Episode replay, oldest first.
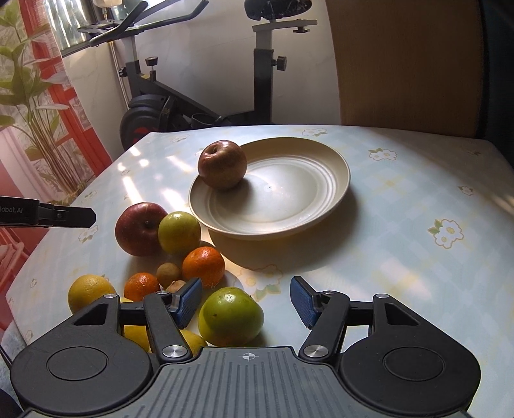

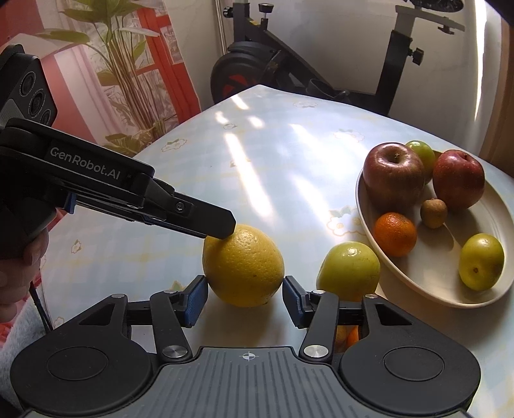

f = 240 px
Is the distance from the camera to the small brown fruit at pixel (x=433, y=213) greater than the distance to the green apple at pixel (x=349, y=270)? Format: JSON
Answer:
{"estimate": true}
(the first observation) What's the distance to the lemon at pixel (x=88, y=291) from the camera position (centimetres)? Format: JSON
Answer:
{"estimate_cm": 18.7}
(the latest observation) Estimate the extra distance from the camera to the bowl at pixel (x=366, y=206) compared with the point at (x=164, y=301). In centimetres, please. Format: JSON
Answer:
{"estimate_cm": 11.4}
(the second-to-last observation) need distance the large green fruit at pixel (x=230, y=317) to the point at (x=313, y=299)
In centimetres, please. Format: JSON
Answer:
{"estimate_cm": 5.7}
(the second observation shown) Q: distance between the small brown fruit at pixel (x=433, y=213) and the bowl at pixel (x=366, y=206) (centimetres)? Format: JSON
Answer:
{"estimate_cm": 6.9}
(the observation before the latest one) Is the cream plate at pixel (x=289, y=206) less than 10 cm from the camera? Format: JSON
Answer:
{"estimate": false}
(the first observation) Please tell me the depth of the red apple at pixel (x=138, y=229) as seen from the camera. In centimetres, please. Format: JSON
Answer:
{"estimate_cm": 24.6}
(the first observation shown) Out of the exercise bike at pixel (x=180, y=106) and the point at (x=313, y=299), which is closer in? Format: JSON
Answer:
{"estimate": "point at (x=313, y=299)"}
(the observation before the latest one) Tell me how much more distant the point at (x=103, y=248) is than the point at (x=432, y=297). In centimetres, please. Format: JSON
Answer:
{"estimate_cm": 15.6}
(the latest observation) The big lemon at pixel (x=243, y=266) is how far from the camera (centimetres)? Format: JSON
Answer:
{"estimate_cm": 12.7}
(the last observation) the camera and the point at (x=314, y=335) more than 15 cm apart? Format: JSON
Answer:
{"estimate": false}
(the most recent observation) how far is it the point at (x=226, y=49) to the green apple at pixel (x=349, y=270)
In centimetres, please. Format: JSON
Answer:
{"estimate_cm": 137.2}
